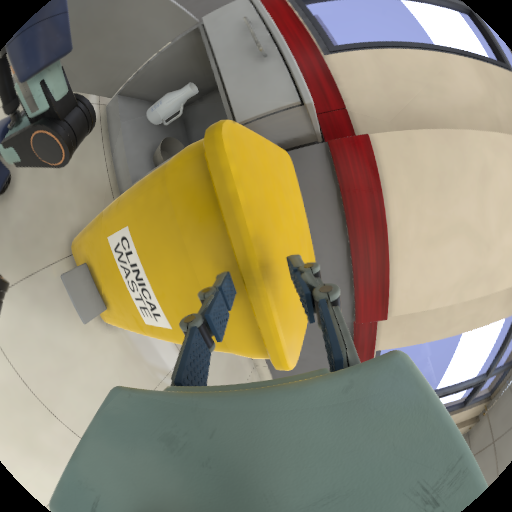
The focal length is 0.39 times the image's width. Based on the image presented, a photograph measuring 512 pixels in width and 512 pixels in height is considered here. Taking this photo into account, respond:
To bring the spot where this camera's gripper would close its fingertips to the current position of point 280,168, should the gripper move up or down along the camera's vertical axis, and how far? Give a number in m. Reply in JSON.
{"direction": "up", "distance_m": 0.172}

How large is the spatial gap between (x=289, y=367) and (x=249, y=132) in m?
0.297

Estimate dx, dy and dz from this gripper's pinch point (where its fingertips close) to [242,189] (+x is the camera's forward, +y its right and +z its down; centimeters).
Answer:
(-0.1, -1.6, -8.3)

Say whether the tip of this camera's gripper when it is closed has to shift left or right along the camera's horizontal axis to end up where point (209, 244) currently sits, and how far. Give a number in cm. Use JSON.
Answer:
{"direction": "left", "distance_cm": 5.5}

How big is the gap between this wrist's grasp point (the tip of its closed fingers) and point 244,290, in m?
0.056

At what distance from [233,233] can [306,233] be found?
0.947ft

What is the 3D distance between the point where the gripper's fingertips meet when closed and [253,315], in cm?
7.7

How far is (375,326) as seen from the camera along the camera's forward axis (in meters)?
0.891

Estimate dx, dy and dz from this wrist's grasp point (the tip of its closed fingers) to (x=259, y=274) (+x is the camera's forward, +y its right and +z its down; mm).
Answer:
(16, -1, -7)

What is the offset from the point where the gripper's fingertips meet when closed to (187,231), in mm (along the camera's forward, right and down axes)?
(50, -83, -53)

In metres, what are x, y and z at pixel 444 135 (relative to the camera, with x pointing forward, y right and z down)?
(0.348, 0.624, -0.399)

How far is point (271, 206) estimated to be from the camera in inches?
9.18

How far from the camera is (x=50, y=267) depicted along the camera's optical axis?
0.357 meters

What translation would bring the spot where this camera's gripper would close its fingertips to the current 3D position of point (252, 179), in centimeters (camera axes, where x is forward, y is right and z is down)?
(2.3, -0.8, -10.3)

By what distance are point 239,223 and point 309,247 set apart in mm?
303

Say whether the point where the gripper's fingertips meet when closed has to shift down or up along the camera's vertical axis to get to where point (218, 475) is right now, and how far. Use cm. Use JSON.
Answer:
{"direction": "down", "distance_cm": 1.6}

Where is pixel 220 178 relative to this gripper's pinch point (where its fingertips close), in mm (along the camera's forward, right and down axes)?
(-7, -35, -92)

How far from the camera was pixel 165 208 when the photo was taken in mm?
221

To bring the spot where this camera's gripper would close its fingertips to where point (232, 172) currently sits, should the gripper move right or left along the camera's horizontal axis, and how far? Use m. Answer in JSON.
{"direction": "left", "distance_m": 0.024}

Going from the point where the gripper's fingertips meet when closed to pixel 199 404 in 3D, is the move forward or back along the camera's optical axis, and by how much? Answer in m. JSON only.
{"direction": "back", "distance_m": 0.130}
